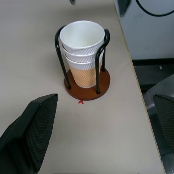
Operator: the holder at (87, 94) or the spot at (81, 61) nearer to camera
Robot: The spot at (81, 61).
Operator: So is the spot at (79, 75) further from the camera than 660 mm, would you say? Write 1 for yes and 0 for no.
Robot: 0
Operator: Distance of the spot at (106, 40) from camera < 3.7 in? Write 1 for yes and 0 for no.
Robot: 0
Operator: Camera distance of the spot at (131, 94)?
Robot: 30.2 cm.
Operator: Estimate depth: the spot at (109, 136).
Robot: 25.5 cm.
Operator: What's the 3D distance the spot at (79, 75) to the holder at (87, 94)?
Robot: 5.4 cm.
